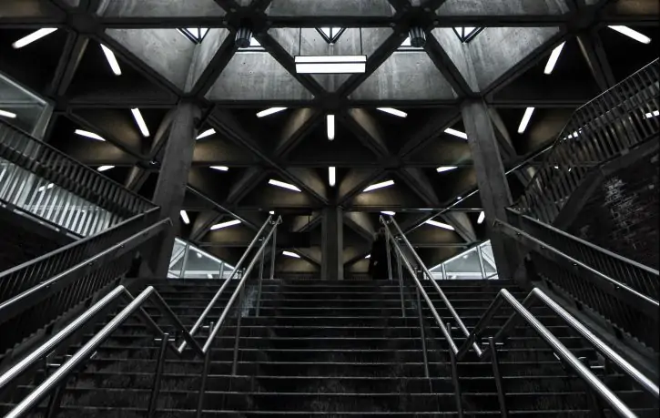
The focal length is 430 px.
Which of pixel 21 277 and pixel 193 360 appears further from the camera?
pixel 21 277

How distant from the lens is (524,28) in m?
10.6

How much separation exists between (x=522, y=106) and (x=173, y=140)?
9.06m

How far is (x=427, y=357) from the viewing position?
3.60 metres

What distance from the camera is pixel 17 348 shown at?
4.27 metres

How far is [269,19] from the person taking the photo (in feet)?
30.5

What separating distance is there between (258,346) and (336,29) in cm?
1034

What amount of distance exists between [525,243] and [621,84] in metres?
2.65

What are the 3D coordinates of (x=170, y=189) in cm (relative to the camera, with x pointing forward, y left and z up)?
(955, 357, 43)

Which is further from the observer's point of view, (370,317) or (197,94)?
(197,94)

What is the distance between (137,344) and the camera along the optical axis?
4.11 meters

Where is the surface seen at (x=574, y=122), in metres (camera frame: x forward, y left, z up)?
(6.69, -3.84, 1.36)

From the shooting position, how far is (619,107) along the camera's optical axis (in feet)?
19.6

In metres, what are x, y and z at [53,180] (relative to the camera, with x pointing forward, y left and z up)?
(7.34, 4.76, 0.49)

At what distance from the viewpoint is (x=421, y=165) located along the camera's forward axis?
14.0m

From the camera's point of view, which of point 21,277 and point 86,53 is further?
point 86,53

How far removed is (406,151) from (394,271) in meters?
6.09

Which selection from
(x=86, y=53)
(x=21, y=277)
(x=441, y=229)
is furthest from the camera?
(x=441, y=229)

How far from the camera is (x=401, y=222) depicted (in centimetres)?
1764

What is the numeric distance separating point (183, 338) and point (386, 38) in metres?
8.96

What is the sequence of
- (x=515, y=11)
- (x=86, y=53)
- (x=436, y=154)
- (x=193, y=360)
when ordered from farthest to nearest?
(x=436, y=154) > (x=86, y=53) > (x=515, y=11) > (x=193, y=360)

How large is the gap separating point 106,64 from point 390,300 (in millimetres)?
10283

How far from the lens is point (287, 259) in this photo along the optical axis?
858 inches
